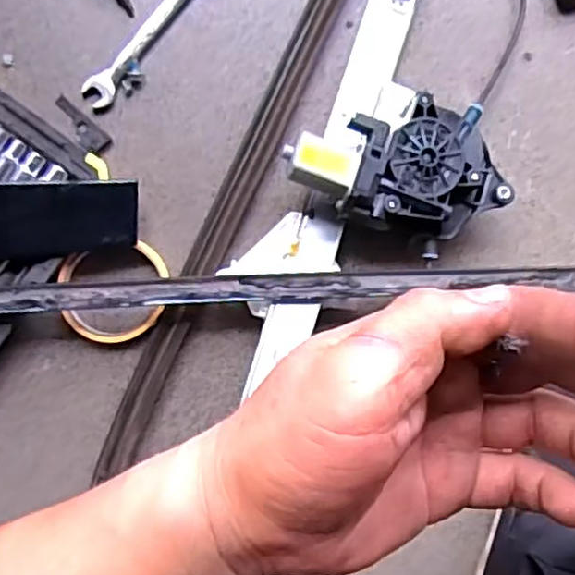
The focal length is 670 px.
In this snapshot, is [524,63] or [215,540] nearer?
[215,540]

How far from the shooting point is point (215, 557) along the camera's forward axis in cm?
22.1

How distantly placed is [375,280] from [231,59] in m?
0.23

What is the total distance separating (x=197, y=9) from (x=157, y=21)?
36 millimetres

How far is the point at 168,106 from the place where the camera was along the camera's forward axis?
592mm

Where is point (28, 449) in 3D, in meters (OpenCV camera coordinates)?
(-0.226, 0.142, 0.586)

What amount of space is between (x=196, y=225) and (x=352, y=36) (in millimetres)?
215

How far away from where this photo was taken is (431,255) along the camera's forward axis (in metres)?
0.58

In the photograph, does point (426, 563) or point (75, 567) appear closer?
point (75, 567)

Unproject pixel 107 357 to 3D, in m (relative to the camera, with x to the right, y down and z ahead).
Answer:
(-0.155, 0.061, 0.583)

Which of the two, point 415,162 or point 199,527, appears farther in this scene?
point 415,162

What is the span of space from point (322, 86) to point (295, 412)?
0.47 m

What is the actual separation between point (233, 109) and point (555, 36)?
0.30 metres

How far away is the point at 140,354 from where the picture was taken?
1.910 feet

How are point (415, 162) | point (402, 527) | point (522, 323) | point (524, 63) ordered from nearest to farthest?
point (522, 323), point (402, 527), point (415, 162), point (524, 63)

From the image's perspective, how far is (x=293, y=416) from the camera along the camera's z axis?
0.647 ft

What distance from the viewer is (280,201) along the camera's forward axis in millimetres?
606

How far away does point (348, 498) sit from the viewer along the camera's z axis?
201 mm

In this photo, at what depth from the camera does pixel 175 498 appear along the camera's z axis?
0.22 meters

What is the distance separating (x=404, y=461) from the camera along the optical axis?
0.24 metres

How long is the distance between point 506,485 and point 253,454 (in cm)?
10.5

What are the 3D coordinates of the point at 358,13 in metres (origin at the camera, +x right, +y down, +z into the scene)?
(0.062, -0.236, 0.607)

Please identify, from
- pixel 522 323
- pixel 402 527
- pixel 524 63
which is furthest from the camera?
pixel 524 63
